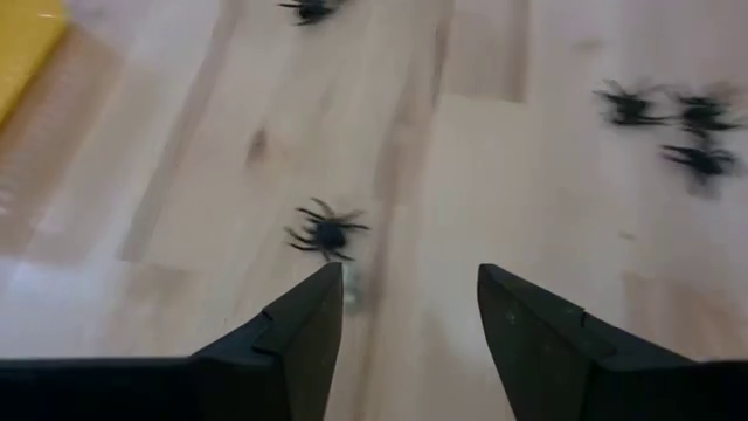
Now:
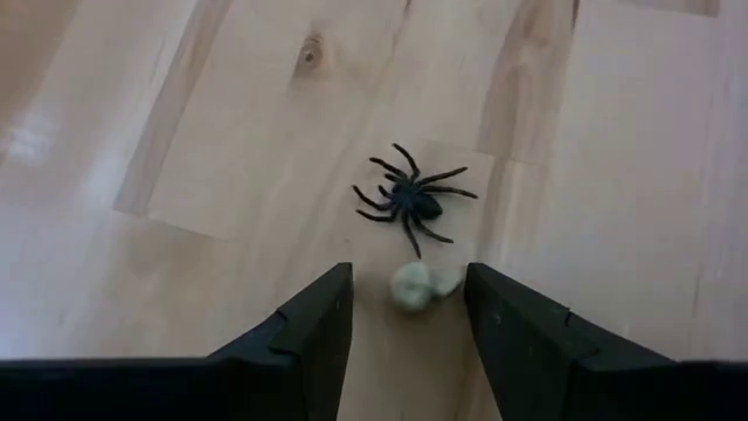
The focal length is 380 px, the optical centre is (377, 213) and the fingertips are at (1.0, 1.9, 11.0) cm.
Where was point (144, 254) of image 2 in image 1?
[140, 289]
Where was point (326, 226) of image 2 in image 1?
[270, 258]
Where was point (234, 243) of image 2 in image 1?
[205, 276]
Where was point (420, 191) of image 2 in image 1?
[334, 227]
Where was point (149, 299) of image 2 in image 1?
[142, 322]
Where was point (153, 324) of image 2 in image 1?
[145, 343]
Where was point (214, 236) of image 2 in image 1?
[191, 272]
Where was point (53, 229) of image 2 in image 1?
[72, 279]
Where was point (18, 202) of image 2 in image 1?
[45, 262]
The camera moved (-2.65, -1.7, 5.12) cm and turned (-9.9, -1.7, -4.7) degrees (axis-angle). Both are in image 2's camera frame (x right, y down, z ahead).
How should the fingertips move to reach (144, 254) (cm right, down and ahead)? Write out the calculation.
Match in image 1: (140, 289)
Lens distortion: small
Without the rotation = (140, 289) rotated by (9.9, 1.7, 4.7) degrees = (156, 203)
Shift in y = 203 - 254 = -51 px
Pixels from centre = 203 - 213 = -10 px
Depth = (focal length * move down - pixels from centre * move ahead) / shift = (380 * (-1.7) - (-10) * 5.12) / (-51) = (-646 - (-51.2)) / (-51) = -594.8 / (-51) = 11.7 cm
Right of the camera = (x - centre x) * depth / focal length = (144 - 377) * 11.7 / 380 = -7.2 cm
Down from the camera = (y - centre y) * depth / focal length = (254 - 213) * 11.7 / 380 = 1.3 cm
Offset = (right, down, depth) - fingertips = (-7.2, 1.3, 11.7) - (1.0, 1.9, 11.0) = (-8.2, -0.6, 0.7) cm
Between the fingers? no
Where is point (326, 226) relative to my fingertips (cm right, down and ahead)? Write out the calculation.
Match in image 1: (270, 258)
Lens distortion: small
Without the rotation = (270, 258) rotated by (9.9, 1.7, 4.7) degrees = (282, 184)
Shift in x = 282 - 326 = -44 px
Pixels from centre = 282 - 377 = -95 px
Depth = (focal length * move right - pixels from centre * move ahead) / shift = (380 * (-2.65) - (-95) * 5.12) / (-44) = (-1007 - (-486.4)) / (-44) = -520.6 / (-44) = 11.8 cm
Right of the camera = (x - centre x) * depth / focal length = (326 - 377) * 11.8 / 380 = -1.6 cm
Down from the camera = (y - centre y) * depth / focal length = (226 - 213) * 11.8 / 380 = 0.4 cm
Offset = (right, down, depth) - fingertips = (-1.6, 0.4, 11.8) - (1.0, 1.9, 11.0) = (-2.6, -1.5, 0.8) cm
Between the fingers? maybe
